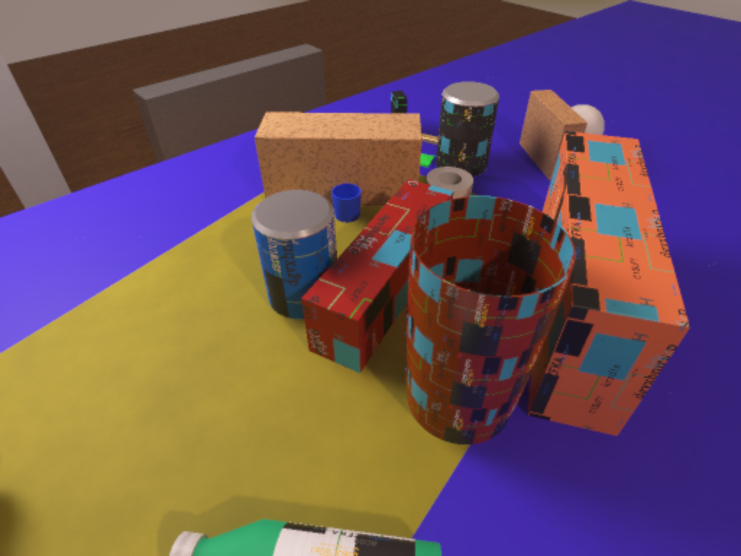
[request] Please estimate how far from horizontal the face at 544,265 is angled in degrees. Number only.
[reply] 90
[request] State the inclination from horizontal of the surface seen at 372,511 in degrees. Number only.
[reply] 0
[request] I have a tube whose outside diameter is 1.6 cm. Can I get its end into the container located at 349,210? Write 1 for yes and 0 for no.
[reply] 1
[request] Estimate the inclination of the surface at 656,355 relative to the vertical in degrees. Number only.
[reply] 0
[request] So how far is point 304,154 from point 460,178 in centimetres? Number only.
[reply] 21.1
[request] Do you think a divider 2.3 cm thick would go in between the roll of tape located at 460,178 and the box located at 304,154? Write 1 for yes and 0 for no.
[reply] 0
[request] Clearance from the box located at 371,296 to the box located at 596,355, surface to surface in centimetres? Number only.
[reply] 10.1
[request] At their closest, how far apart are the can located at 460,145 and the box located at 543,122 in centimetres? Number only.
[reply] 7.3
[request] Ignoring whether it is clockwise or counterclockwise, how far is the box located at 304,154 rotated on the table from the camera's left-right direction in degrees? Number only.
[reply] 2
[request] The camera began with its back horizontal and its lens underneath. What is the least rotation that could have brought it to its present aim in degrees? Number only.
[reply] 47
